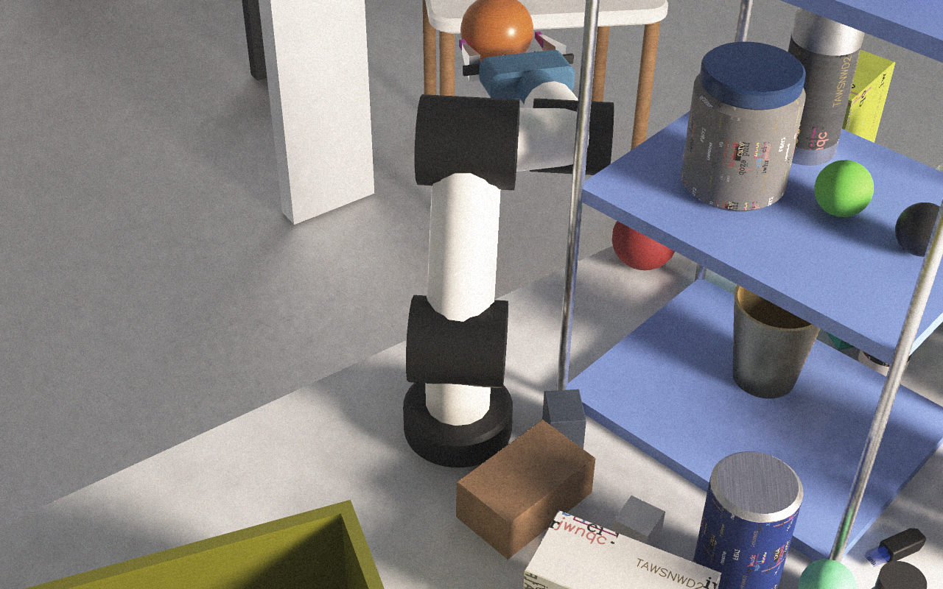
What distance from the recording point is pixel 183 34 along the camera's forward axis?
10.164 feet

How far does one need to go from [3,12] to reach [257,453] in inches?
97.64

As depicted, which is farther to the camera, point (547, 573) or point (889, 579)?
point (547, 573)

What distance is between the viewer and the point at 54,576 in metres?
0.976

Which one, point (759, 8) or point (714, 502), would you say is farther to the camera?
point (759, 8)

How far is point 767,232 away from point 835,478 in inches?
9.57

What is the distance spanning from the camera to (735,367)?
1115mm

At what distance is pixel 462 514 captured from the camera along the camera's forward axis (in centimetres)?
101.2

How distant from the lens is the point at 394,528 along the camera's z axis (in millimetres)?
1014

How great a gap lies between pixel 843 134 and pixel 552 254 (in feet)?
4.707

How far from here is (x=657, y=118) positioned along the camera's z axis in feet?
9.294

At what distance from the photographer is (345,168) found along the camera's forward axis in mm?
2514

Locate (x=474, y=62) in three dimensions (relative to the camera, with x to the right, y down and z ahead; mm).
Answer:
(3, -252, 1356)

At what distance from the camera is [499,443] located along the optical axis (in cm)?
106.2

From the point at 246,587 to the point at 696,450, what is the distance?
0.400 m

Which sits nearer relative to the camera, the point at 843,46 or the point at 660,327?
the point at 843,46

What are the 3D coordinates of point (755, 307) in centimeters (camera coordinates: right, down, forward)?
(25.4, 1.2, 111.8)
